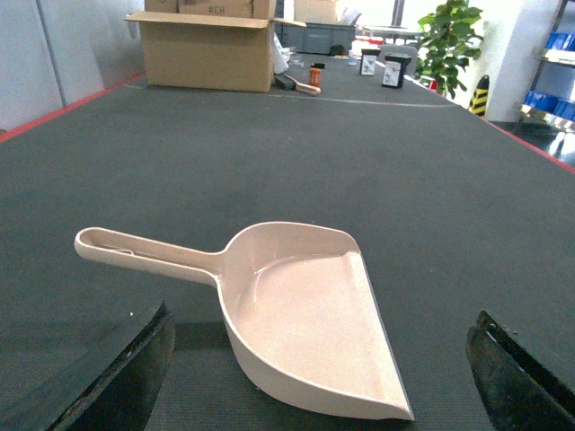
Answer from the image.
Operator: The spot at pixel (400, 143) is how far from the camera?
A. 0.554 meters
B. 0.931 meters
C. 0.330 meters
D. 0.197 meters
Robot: B
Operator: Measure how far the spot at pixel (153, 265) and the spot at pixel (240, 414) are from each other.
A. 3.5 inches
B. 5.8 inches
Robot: B
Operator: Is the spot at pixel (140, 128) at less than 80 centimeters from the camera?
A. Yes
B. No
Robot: B
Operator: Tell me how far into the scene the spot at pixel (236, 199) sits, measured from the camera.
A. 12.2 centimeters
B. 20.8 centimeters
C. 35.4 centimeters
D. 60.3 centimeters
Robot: D
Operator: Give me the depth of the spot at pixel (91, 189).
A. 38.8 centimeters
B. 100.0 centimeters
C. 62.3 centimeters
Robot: C
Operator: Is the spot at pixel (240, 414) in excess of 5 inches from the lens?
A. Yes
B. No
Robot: A
